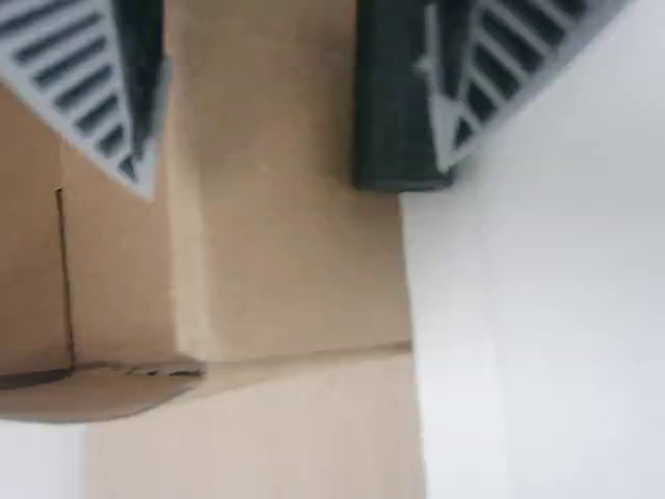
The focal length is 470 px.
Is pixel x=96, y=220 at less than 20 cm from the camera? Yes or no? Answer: yes
